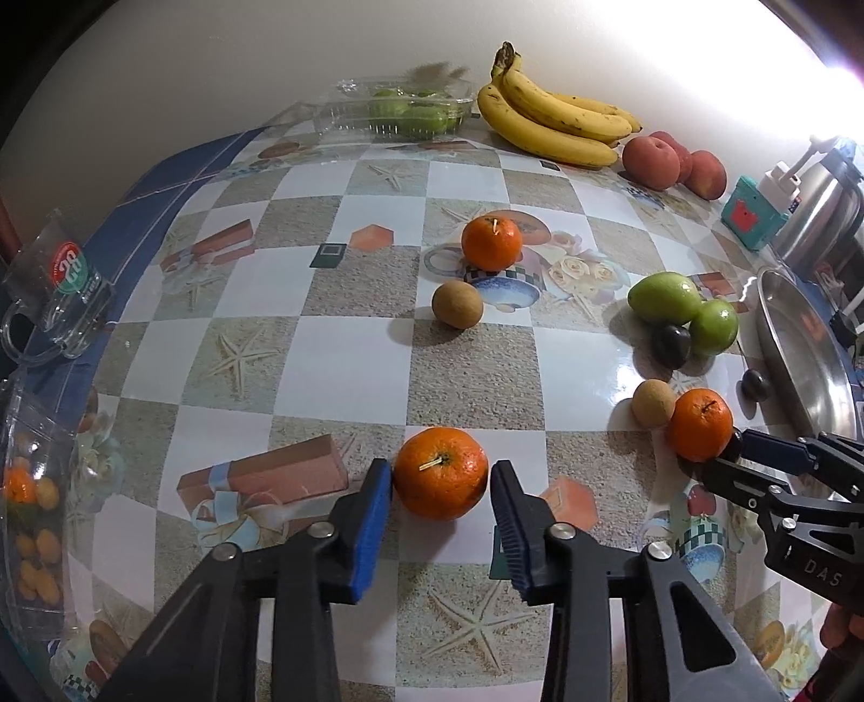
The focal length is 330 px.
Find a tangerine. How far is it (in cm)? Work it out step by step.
Location: (439, 468)
Endpoints: (434, 519), (447, 427)
Size in the image = sqrt((447 - 434)**2 + (519 - 427)**2) = 93 px
Real size ~ 3.5 cm
Depth = focal length * real size / size in the image = 330 * 3.5 / 93 = 12.4 cm
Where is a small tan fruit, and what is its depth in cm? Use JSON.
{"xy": [652, 403], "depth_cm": 14.3}
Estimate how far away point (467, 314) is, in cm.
16.2
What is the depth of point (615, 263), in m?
0.21
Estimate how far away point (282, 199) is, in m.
0.23
